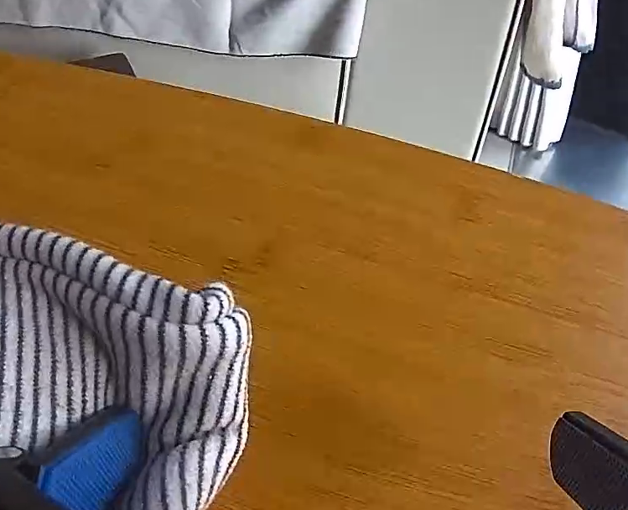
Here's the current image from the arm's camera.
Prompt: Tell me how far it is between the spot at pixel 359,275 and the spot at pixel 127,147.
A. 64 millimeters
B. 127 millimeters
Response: B

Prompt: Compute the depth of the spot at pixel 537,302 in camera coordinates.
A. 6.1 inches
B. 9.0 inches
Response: B

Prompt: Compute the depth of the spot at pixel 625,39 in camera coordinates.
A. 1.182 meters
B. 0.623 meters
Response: A

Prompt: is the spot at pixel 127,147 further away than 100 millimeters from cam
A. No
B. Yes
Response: B

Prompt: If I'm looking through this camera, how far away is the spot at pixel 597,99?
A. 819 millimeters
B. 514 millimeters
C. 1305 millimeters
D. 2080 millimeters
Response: C

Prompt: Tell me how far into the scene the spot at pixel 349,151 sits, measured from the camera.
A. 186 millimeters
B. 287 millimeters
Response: B

